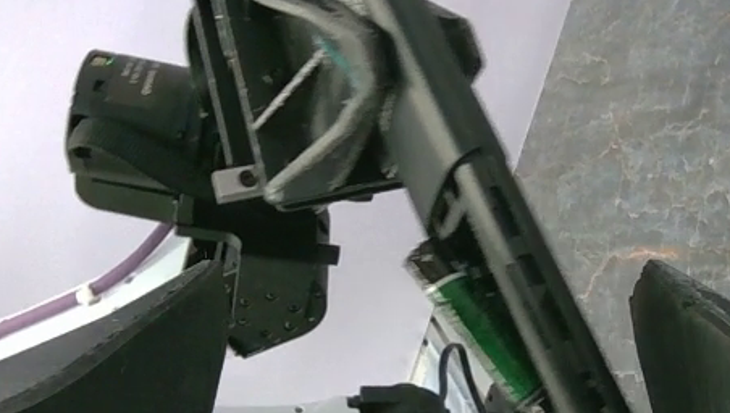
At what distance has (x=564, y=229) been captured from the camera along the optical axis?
583 millimetres

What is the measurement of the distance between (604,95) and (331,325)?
40.7 cm

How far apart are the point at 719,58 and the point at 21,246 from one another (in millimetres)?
658

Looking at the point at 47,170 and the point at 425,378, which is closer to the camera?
the point at 47,170

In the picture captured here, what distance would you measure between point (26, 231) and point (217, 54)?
0.56 metres

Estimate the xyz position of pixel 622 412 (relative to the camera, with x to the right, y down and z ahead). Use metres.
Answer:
(0.043, 0.035, 0.113)

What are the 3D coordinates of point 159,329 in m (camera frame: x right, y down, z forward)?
(-0.032, 0.019, 0.114)

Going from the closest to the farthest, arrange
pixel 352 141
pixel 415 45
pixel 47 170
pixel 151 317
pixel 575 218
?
pixel 151 317 → pixel 415 45 → pixel 352 141 → pixel 575 218 → pixel 47 170

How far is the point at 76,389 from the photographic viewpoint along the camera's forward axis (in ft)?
0.29

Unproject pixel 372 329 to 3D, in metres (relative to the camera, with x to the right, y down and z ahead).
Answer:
(0.010, 0.144, 0.821)

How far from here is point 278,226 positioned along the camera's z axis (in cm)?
33.7

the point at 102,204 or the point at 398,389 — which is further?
the point at 398,389

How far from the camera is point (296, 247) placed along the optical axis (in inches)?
13.44

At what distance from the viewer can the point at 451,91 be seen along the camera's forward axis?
141mm

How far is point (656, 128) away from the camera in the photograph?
0.49 meters

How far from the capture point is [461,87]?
14.2cm

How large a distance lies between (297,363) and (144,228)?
0.23 m

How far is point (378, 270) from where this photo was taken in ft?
2.63

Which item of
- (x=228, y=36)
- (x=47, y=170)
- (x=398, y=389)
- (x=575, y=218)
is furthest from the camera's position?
(x=47, y=170)

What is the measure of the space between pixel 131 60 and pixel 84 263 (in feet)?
1.60

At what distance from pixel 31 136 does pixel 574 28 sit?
1.748 feet

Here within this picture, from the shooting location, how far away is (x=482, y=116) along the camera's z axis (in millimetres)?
139

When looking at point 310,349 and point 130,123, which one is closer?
point 130,123
